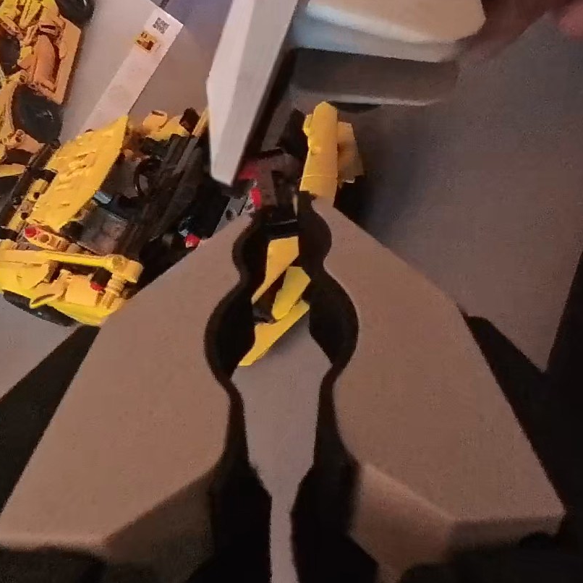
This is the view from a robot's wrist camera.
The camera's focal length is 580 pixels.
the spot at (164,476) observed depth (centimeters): 7
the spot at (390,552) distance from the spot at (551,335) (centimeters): 12
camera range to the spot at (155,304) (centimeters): 10
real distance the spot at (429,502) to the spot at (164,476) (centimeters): 3
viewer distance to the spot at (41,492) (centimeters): 7
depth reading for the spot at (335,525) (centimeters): 19
